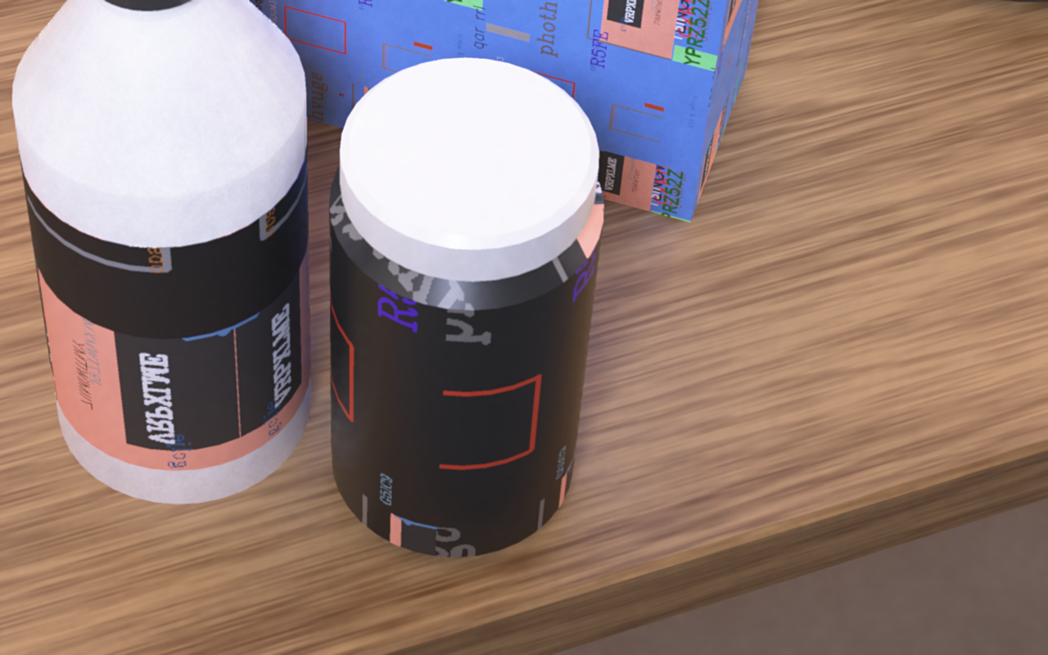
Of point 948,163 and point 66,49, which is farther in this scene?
point 948,163

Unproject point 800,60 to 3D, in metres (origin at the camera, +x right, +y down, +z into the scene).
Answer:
(0.084, -0.081, 0.776)

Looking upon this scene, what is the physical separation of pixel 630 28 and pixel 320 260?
11.1 cm

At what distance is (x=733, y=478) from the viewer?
678 millimetres

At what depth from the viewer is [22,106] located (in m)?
0.580

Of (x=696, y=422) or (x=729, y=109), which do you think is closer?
(x=696, y=422)

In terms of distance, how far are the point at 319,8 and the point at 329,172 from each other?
0.051 meters

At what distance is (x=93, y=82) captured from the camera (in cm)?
56.3

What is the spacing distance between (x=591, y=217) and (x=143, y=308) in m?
0.108

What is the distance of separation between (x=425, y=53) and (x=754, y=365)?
0.126 m

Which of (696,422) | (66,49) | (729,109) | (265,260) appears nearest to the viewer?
(66,49)

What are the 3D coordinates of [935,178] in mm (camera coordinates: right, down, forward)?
(121, -44, 749)

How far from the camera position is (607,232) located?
0.729m

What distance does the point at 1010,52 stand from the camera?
78.3 centimetres

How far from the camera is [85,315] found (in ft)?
2.002

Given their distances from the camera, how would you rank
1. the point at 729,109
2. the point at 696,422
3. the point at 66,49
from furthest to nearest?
the point at 729,109
the point at 696,422
the point at 66,49

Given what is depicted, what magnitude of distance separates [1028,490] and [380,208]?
9.20 inches

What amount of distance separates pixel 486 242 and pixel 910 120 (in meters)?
0.242

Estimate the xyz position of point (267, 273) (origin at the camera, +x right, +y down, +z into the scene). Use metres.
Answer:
(-0.061, -0.013, 0.608)

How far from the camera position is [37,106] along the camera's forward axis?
0.575 metres

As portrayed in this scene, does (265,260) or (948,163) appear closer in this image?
(265,260)

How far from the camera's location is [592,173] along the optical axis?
57.4 cm

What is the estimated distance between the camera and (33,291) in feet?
2.310
